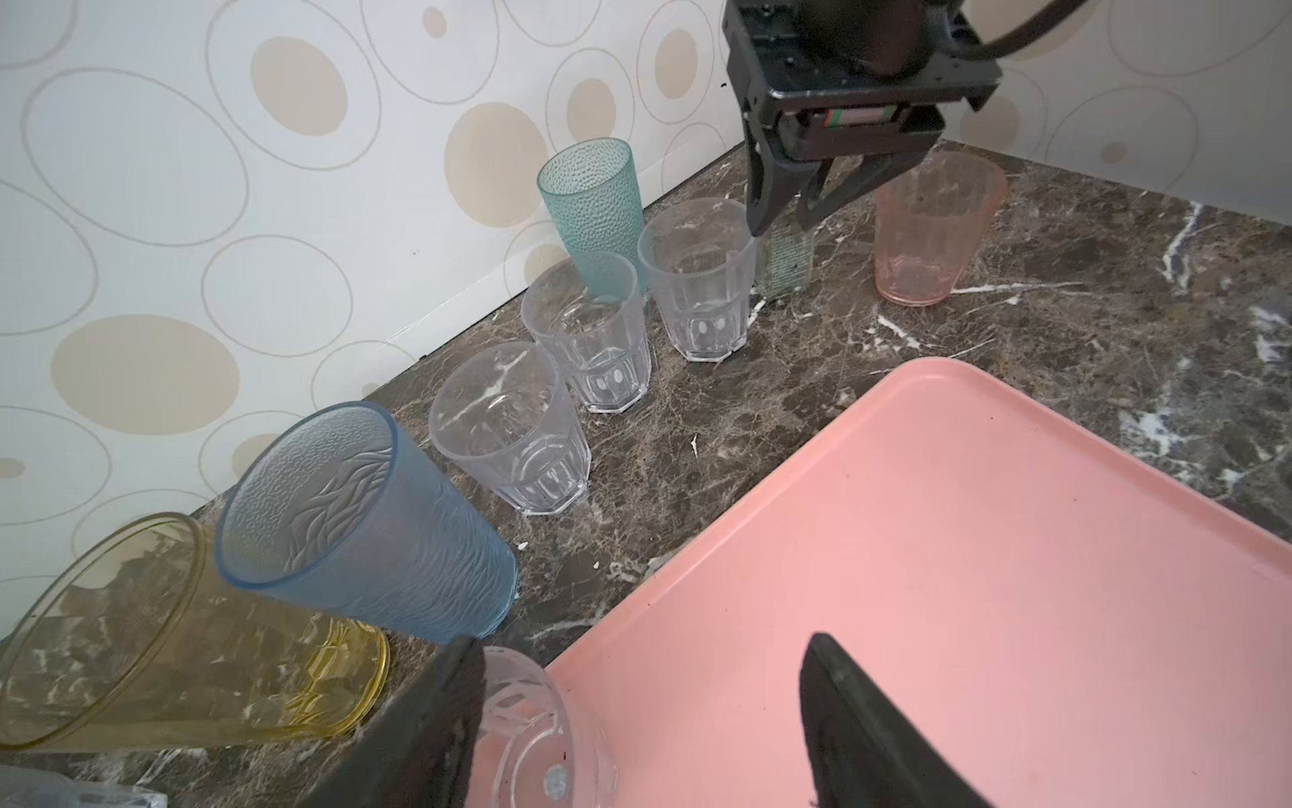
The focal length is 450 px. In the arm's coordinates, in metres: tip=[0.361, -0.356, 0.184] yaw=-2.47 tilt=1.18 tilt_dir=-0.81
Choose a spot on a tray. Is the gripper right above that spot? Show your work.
Tray: pixel (980, 559)
Spot straight below the gripper: (716, 750)
Error right in the picture ≈ 0.148 m
Error up in the picture ≈ 0.072 m
Picture right, in the arm's axes = (cos(yaw), sin(yaw)) = (cos(-2.47), sin(-2.47)) = (-0.783, -0.622)
Picture up, in the arm's axes = (-sin(yaw), cos(yaw)) = (0.622, -0.783)
Move = error right × picture right + error up × picture up = 0.148 × (-0.783, -0.622) + 0.072 × (0.622, -0.783) = (-0.071, -0.148) m
Goal = tip + move = (0.361, -0.356) + (-0.071, -0.148) = (0.290, -0.504) m
Distance to move = √((-0.071)² + (-0.148)²) = 0.164 m
Lined up (within 0.02 m)? 0.164 ≥ 0.02, so no
